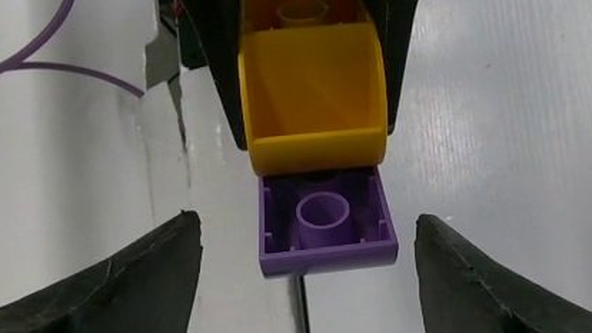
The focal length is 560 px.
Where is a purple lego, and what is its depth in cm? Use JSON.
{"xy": [325, 222], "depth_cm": 13.9}
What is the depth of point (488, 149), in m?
0.385
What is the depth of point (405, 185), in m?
0.409
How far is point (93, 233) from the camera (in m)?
0.557
